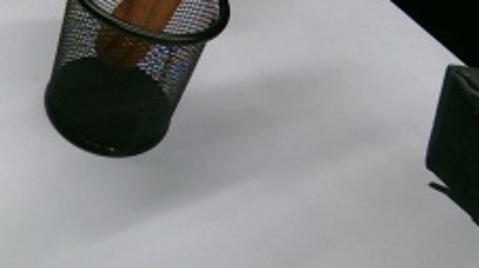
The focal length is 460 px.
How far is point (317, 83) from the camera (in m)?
0.403
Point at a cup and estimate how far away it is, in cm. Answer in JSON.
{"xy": [110, 104], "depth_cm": 24.9}
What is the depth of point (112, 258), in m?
0.232
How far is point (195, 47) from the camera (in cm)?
23.3
